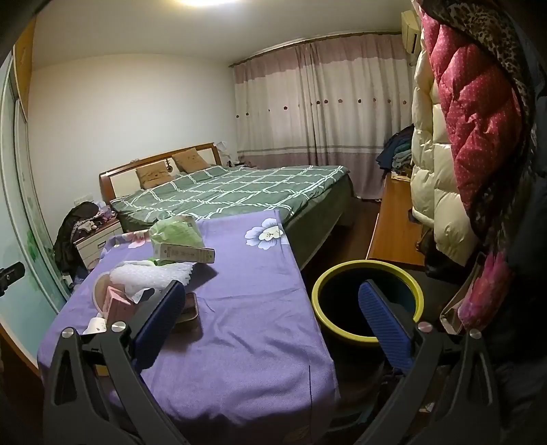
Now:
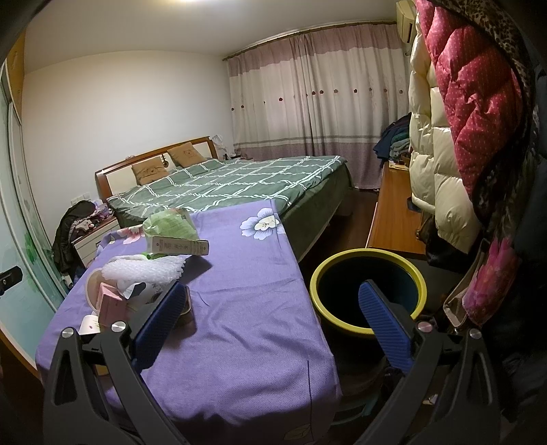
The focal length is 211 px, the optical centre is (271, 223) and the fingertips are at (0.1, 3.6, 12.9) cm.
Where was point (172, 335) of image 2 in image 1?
[179, 339]
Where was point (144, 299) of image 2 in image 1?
[150, 303]
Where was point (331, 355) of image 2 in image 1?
[331, 360]
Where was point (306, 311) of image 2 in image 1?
[308, 319]
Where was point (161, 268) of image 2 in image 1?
[169, 275]
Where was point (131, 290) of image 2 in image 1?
[140, 295]
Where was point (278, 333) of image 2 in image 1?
[281, 340]
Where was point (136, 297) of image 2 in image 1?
[144, 302]
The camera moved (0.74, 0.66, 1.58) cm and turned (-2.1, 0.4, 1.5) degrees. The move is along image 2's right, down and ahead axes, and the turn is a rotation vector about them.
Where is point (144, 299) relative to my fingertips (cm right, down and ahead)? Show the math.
Same point in image 1: (150, 303)
Lens distortion: too large to triangulate
Depth by eye ≈ 25.2 cm
Right of the camera ≈ -18.5 cm
Down from the camera ≈ 11.1 cm
From the fingertips = (right, down, depth) − fingertips = (-18.5, 11.1, 25.2) − (0.1, 3.6, 12.9) = (-18.6, 7.5, 12.3) cm
Is that point where the fingertips would close? no
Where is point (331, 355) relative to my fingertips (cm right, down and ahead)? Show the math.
Same point in image 1: (331, 360)
Lens distortion: too large to triangulate
Depth by eye ≈ 19.5 cm
Right of the camera ≈ 6.7 cm
Down from the camera ≈ 14.7 cm
From the fingertips = (right, down, depth) − fingertips = (6.7, 14.7, 19.5) − (0.1, 3.6, 12.9) = (6.6, 11.1, 6.6) cm
Is that point where the fingertips would close? no
